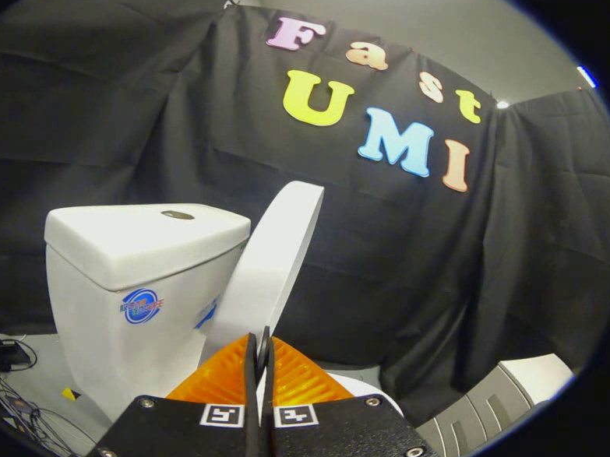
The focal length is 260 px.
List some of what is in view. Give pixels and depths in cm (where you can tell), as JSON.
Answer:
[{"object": "lid", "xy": [269, 268]}, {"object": "tank", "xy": [126, 291], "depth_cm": 15.8}]

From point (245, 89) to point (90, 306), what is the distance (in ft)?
4.044

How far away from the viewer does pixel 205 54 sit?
3.133 feet

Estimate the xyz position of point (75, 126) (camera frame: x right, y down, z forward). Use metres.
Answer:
(-0.774, -0.425, 0.543)

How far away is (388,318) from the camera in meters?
1.117

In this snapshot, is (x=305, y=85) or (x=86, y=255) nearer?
(x=86, y=255)

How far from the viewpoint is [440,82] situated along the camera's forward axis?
3.985ft

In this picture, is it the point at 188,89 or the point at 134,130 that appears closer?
the point at 134,130

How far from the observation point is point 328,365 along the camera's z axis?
3.566ft

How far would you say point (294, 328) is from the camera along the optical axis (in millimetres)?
1067

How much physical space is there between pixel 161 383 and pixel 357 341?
105.3cm

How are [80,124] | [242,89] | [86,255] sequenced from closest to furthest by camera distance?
[86,255] < [80,124] < [242,89]

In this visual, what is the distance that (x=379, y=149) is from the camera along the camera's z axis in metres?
1.124

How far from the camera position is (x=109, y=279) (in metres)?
0.143

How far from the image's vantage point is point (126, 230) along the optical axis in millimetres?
188

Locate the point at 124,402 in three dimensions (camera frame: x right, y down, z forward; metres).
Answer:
(-0.201, 0.241, 0.172)

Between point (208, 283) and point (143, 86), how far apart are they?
105.4 centimetres

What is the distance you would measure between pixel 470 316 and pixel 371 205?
0.766m
